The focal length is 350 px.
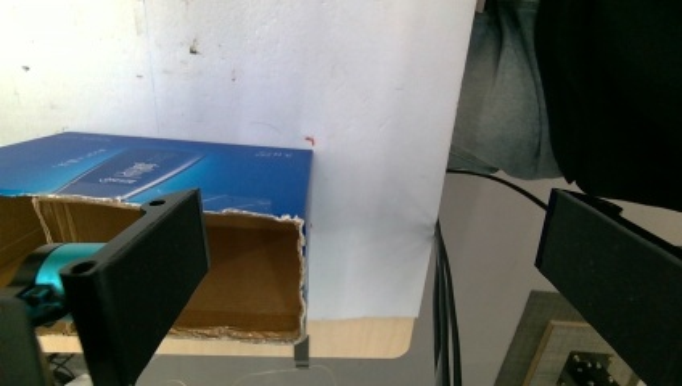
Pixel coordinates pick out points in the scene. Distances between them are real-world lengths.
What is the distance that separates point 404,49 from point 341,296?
0.945ft

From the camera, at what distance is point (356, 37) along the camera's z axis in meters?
0.325

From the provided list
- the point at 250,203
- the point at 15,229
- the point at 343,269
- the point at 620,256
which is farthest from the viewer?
the point at 343,269

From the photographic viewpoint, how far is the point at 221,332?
24.7cm

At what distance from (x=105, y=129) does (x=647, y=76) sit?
0.512 metres

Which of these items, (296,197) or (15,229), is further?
(15,229)

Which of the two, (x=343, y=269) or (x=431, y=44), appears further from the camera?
(x=343, y=269)

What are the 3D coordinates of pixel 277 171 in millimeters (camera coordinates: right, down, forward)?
(-52, -18, 284)

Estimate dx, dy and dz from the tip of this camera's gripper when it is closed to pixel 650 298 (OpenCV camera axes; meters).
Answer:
(0.053, 0.019, -0.041)

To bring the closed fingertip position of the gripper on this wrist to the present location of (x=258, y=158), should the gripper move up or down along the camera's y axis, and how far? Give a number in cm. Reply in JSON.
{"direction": "up", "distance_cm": 3.3}

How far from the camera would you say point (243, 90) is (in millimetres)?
338

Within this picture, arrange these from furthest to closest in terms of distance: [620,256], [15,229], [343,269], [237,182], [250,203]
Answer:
[343,269] → [15,229] → [237,182] → [250,203] → [620,256]

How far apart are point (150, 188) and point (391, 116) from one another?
0.229m

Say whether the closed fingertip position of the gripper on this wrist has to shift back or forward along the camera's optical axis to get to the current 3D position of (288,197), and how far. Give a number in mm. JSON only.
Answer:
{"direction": "forward", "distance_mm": 123}

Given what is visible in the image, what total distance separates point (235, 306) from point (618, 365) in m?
1.706

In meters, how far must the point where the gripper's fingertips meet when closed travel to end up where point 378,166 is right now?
0.263

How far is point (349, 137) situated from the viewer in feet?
1.176

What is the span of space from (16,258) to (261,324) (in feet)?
0.742

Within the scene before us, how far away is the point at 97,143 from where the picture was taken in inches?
12.11

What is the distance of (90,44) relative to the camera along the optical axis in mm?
317

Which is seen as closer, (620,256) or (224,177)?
(620,256)

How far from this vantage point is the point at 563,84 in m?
0.383

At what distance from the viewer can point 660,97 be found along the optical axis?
307 mm

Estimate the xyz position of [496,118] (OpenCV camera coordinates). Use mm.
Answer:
(189, -92, 425)

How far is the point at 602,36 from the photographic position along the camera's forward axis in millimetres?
338

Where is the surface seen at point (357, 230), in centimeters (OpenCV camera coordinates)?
(1.9, 4.3, 39.7)

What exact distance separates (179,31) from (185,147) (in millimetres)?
105
